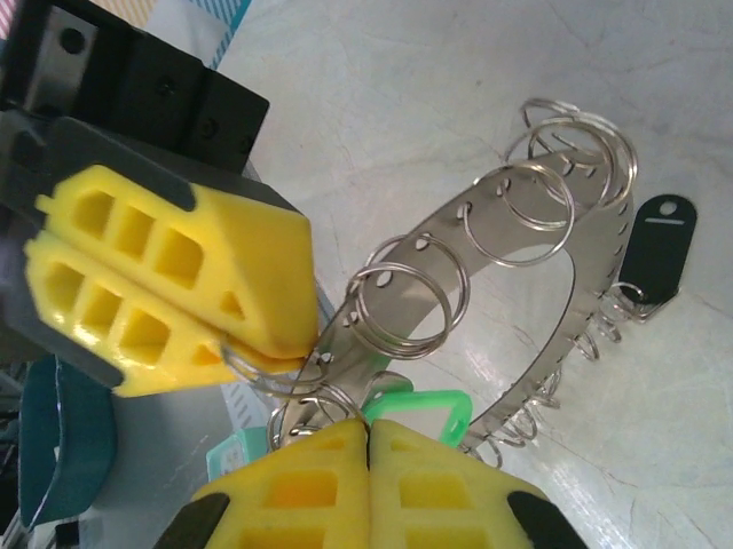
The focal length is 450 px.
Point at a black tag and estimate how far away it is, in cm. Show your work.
Location: (653, 265)
Endpoints: (642, 305), (672, 194)
Size in the image = sqrt((672 - 642)^2 + (305 - 194)^2) = 115 px
Real size: about 4.9 cm
Distance = focal length * real size / size in the image = 450 * 4.9 / 115 = 19.2 cm
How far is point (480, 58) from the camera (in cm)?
27.4
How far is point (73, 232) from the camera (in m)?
0.099
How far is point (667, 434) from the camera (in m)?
0.176
